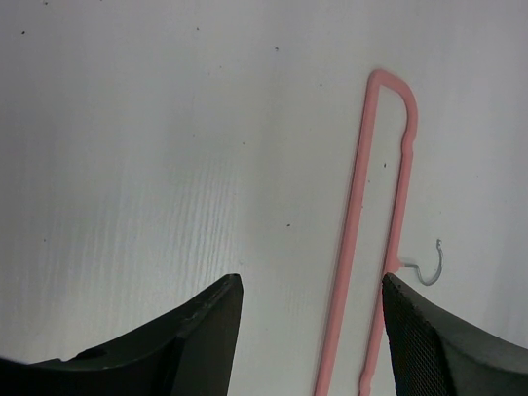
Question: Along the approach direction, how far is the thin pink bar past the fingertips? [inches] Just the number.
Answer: 9

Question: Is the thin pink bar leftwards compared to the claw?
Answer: No

